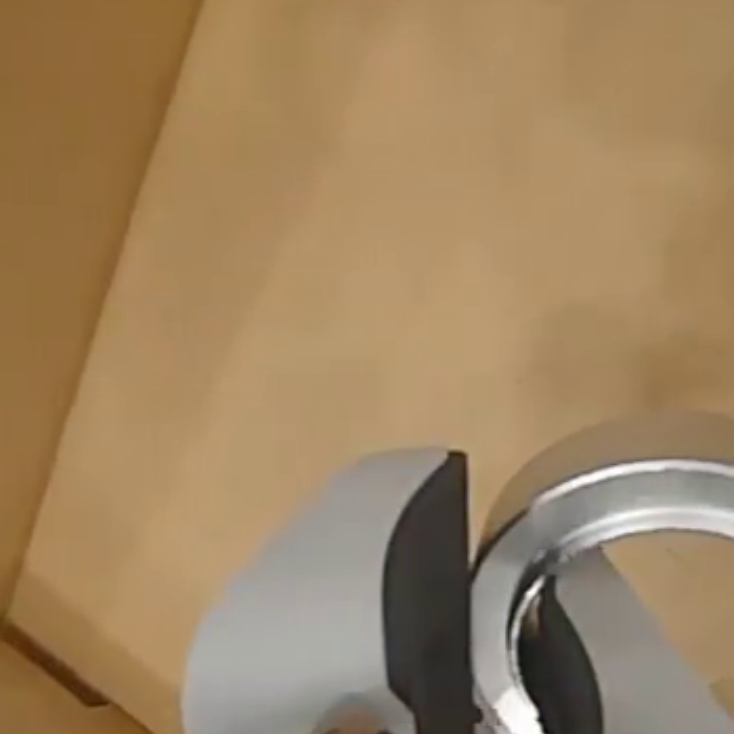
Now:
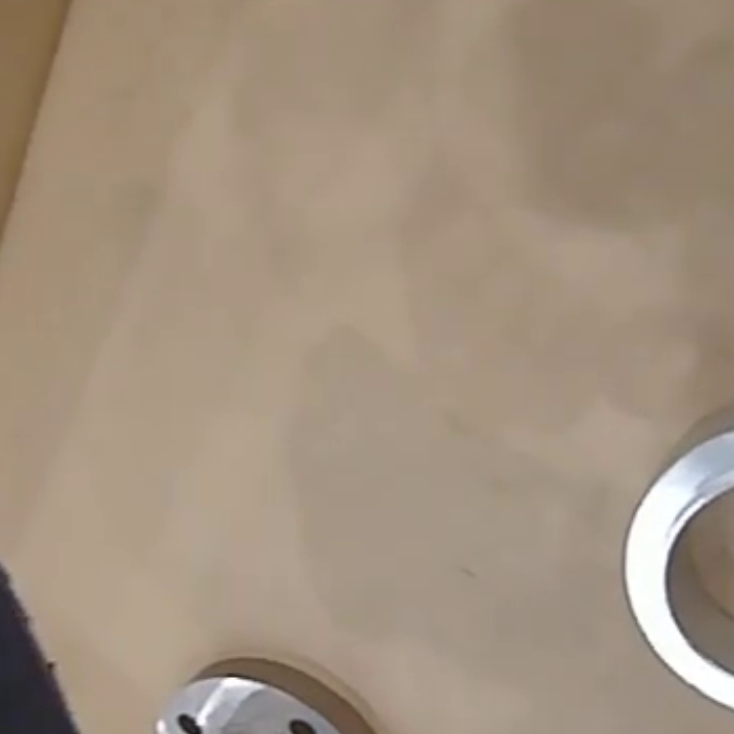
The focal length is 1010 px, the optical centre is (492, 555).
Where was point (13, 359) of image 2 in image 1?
[153, 306]
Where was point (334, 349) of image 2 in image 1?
[531, 300]
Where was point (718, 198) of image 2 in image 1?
out of view
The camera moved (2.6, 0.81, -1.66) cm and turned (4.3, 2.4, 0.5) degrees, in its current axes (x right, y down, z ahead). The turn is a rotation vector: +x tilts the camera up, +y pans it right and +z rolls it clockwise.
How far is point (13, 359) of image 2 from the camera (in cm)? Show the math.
In image 1: (153, 306)
Lens distortion: too large to triangulate
Depth by eye ≈ 19.9 cm
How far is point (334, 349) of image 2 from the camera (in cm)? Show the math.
In image 1: (531, 300)
Lens distortion: small
Corrected for the turn = (531, 300) rotated by (-4.3, -2.4, -0.5) degrees = (487, 379)
Shift in x = 487 − 334 = 153 px
Pixels from centre = 487 − 492 = -5 px
Depth = (focal length × move right − pixels from centre × move ahead) / shift = (1010 × 2.6 − (-5) × (-1.66)) / 153 = (2626 − 8.3) / 153 = 2617.7 / 153 = 17.1 cm
